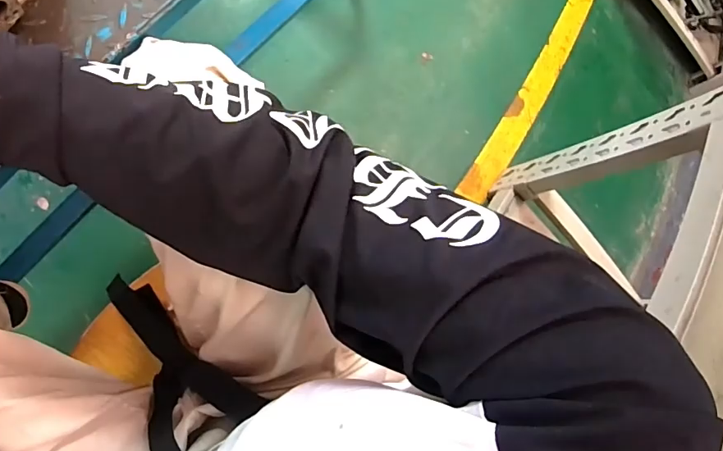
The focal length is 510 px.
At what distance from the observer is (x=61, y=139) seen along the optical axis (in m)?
0.231

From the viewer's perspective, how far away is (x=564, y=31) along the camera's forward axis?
1.428 m

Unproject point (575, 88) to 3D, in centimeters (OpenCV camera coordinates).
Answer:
(67.6, -37.5, 141.4)

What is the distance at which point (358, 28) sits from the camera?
3.941 feet

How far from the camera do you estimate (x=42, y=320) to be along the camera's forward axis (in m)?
0.990

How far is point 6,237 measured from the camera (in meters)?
0.890

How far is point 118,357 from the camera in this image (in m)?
0.573

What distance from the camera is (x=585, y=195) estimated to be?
1.424m

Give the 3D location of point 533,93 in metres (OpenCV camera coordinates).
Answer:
(0.503, -0.342, 1.344)

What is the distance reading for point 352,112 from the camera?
1158 millimetres

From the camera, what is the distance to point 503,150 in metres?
1.284
